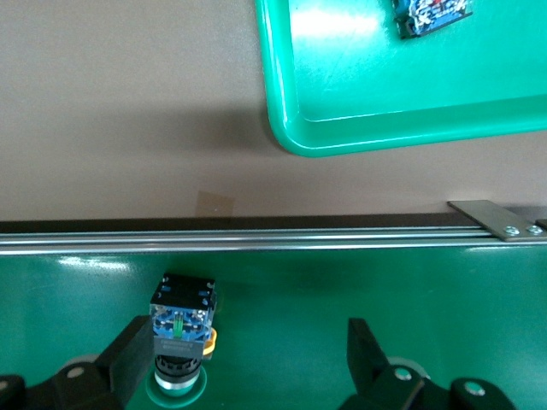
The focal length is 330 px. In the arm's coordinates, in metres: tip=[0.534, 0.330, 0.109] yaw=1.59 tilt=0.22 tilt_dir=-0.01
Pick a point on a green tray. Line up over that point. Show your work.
Green tray: at (352, 87)
Where the gripper would land: (258, 276)
Error right in the picture ≈ 0.067 m
Error up in the picture ≈ 0.113 m
Picture right, in the arm's axes = (cos(yaw), sin(yaw)) = (cos(1.59), sin(1.59)) = (-0.019, 1.000)
Picture up, in the arm's axes = (-sin(yaw), cos(yaw)) = (-1.000, -0.019)
Move = error right * picture right + error up * picture up = 0.067 * (-0.019, 1.000) + 0.113 * (-1.000, -0.019) = (-0.114, 0.065) m
Target = tip + move = (0.534, 0.330) + (-0.114, 0.065) = (0.420, 0.395) m
Distance to move = sqrt((-0.114)^2 + 0.065^2) = 0.131 m
Lined up to begin with (within 0.02 m)? 0.131 >= 0.02, so no
